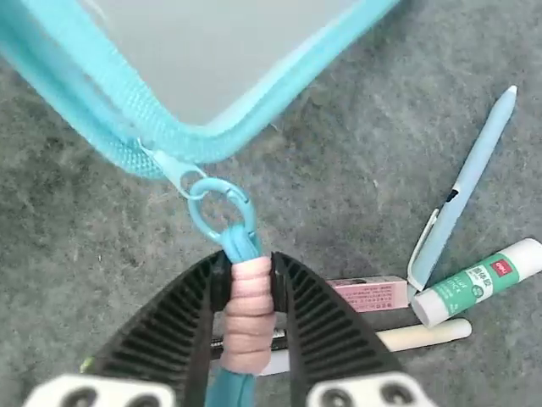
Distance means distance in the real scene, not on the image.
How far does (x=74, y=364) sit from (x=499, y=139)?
0.910ft

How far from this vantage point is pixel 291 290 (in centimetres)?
11.2

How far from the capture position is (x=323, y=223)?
0.732 feet

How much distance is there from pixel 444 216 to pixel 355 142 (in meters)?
0.07

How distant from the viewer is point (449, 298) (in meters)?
0.22

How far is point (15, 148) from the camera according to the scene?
203 millimetres

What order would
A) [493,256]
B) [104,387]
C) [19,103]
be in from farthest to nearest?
[493,256], [19,103], [104,387]

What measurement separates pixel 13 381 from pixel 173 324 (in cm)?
17.5

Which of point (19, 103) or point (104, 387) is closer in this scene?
point (104, 387)

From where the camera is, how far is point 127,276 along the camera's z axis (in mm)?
211

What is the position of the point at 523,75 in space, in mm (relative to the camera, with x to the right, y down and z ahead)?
(151, -79, 235)

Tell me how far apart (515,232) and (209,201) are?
18.7cm

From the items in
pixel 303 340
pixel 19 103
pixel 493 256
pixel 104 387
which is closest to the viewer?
pixel 104 387

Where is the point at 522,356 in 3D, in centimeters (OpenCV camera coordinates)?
(15.3, 9.5, 23.9)

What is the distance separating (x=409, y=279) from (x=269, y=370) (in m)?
0.10

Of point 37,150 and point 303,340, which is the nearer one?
point 303,340

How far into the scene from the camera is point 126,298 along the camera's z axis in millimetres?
211

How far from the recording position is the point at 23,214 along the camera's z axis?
20.4 centimetres

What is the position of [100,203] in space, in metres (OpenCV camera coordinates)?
(-0.097, 0.000, 0.208)

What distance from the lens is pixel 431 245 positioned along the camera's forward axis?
0.23m

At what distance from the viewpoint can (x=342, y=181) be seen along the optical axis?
22.4cm

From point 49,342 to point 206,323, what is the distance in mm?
157

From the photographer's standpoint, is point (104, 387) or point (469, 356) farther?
point (469, 356)
